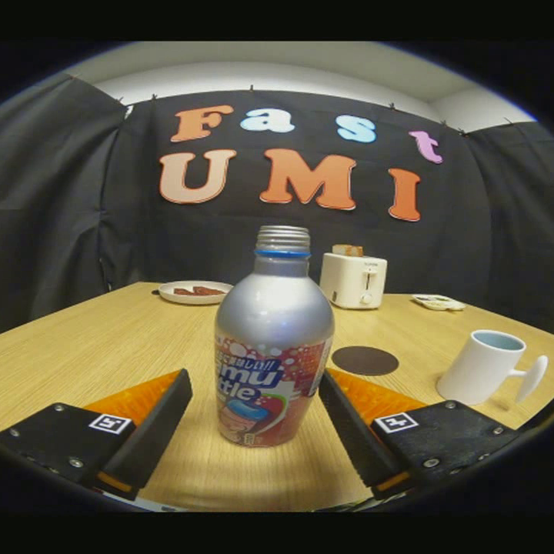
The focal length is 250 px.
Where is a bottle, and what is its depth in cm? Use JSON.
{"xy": [274, 338], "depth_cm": 11.9}
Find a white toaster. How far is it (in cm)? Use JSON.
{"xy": [353, 279], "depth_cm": 55.3}
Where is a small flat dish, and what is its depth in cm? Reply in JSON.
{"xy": [438, 303], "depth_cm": 54.2}
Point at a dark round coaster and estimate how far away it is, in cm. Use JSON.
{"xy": [364, 360], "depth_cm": 29.7}
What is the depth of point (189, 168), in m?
0.82
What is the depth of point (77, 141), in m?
0.64
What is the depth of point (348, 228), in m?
0.79
